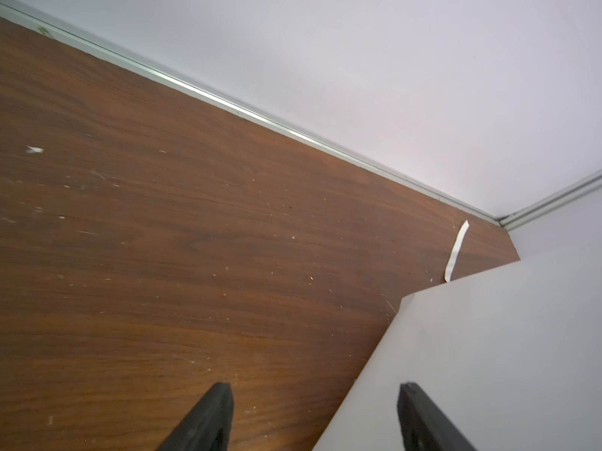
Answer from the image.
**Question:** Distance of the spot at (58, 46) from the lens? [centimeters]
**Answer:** 28 cm

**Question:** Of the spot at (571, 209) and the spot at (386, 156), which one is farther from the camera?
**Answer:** the spot at (571, 209)

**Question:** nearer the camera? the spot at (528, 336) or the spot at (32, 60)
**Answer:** the spot at (528, 336)

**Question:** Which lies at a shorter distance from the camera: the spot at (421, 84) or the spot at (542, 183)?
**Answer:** the spot at (421, 84)

